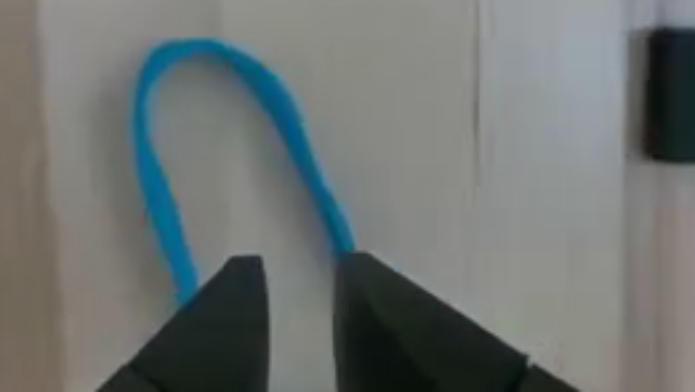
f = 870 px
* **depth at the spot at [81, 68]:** 12.8 cm.
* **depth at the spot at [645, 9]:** 16.9 cm.
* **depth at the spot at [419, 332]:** 8.4 cm.
